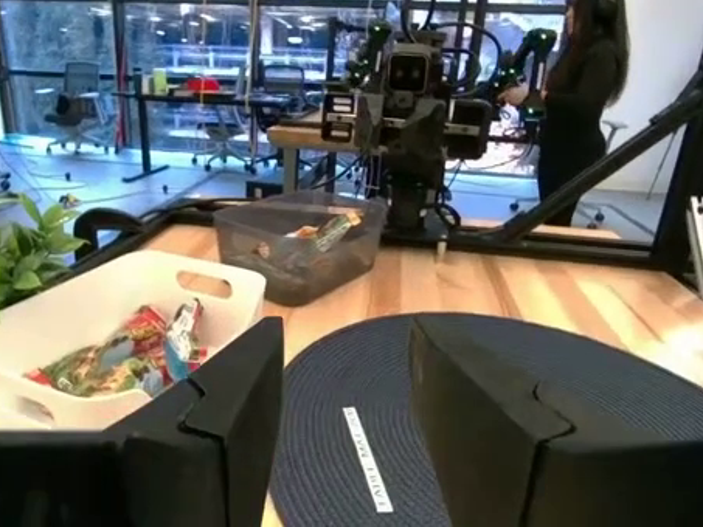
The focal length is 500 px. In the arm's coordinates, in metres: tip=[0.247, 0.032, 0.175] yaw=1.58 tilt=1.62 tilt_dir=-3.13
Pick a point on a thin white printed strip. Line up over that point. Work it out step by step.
Thin white printed strip: at (373, 478)
Where the gripper would land: below the picture
Offset right in the picture ≈ 0.043 m
Offset up in the picture ≈ 0.163 m
Picture right, in the arm's axes = (cos(yaw), sin(yaw)) = (cos(1.58), sin(1.58)) = (-0.009, 1.000)
Picture up, in the arm's axes = (-sin(yaw), cos(yaw)) = (-1.000, -0.009)
Move = offset right · picture right + offset up · picture up = 0.043 · (-0.009, 1.000) + 0.163 · (-1.000, -0.009) = (-0.163, 0.042) m
New position = tip + move = (0.247, 0.032) + (-0.163, 0.042) = (0.084, 0.074) m
Distance to move = √((-0.163)² + 0.042²) = 0.168 m
Lined up already (within 0.02 m)? 0.168 ≥ 0.02, so no
